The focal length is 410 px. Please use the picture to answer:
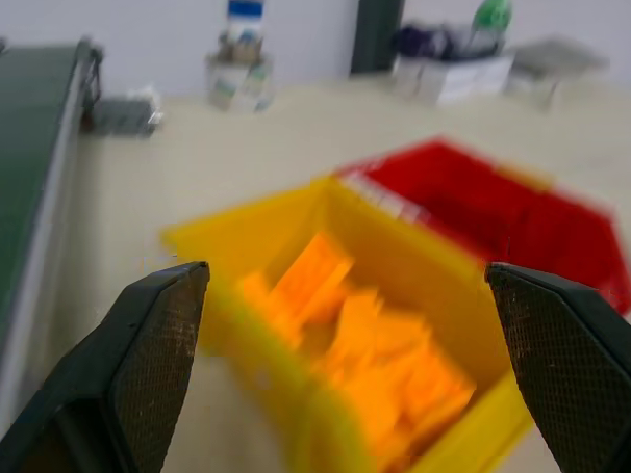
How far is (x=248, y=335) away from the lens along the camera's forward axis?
0.172m

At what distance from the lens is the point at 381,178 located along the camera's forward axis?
0.303m

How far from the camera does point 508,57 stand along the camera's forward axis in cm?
69.7

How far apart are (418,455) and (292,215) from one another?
15.0cm

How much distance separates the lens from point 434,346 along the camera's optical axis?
0.749ft

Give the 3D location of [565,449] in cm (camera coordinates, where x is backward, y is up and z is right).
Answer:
(-7.1, -3.7, 4.4)

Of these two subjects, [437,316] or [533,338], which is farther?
[437,316]

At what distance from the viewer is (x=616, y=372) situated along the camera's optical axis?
59mm

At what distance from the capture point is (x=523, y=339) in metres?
0.086

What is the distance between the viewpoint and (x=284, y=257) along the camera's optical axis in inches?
10.52

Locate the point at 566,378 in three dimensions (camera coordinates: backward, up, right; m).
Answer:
(-0.071, -0.025, 0.043)

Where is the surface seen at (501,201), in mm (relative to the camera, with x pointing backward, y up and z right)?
(-302, 26, 136)

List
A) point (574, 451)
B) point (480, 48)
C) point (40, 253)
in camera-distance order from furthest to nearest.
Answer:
point (480, 48), point (40, 253), point (574, 451)

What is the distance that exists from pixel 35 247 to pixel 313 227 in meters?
0.155

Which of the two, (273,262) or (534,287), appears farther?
(273,262)

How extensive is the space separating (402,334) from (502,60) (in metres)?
0.635

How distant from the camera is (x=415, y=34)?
0.598m

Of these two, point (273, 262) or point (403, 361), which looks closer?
point (403, 361)

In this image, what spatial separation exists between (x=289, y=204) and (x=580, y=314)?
0.655ft

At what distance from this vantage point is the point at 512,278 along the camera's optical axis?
9.1cm

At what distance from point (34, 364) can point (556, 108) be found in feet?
2.475

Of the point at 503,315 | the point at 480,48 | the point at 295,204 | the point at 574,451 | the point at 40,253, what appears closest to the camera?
the point at 574,451
